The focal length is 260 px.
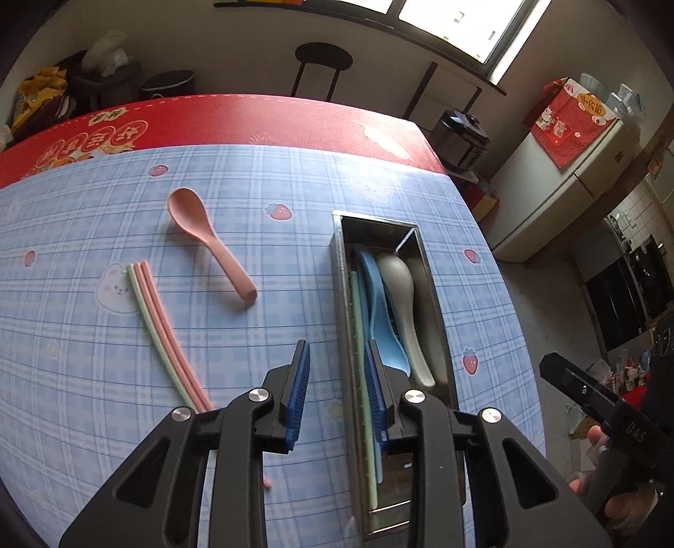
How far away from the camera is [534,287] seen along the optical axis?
5.335ft

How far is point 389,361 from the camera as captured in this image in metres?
0.21

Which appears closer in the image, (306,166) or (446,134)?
(306,166)

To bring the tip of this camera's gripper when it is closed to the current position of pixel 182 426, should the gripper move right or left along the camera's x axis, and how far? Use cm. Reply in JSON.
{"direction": "left", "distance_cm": 4.6}

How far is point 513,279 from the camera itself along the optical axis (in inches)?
61.19

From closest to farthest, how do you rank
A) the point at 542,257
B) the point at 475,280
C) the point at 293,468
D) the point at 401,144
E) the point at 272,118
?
the point at 293,468
the point at 475,280
the point at 272,118
the point at 401,144
the point at 542,257

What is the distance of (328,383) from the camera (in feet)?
0.67

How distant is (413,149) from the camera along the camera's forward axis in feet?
1.47

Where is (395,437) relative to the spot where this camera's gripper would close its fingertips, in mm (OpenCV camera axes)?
(17, 9, -68)

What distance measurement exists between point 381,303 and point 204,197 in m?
0.23

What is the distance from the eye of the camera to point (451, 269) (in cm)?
31.2

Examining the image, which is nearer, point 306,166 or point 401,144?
point 306,166

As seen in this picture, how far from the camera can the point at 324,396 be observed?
0.653ft

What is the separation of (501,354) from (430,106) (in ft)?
4.56

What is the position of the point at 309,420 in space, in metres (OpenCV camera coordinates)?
(-0.020, 0.112, 0.186)

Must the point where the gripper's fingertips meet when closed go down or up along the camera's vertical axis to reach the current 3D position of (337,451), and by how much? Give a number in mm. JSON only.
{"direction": "down", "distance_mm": 104}

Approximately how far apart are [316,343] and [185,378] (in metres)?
0.12

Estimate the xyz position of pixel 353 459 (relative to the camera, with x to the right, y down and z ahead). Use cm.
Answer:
(1.5, 14.1, 17.0)

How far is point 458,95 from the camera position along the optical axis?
1047 mm

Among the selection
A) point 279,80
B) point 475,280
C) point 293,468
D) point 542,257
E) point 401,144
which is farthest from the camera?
point 542,257

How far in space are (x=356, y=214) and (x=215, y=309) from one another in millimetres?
160

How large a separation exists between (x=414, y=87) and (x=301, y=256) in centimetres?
131.7

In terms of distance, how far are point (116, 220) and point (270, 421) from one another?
29.1 cm

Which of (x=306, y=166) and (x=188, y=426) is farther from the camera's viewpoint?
(x=306, y=166)

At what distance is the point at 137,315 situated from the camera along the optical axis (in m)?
0.18

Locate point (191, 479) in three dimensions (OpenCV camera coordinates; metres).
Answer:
(-0.040, 0.055, 0.048)

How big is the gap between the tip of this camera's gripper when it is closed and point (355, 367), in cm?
5.6
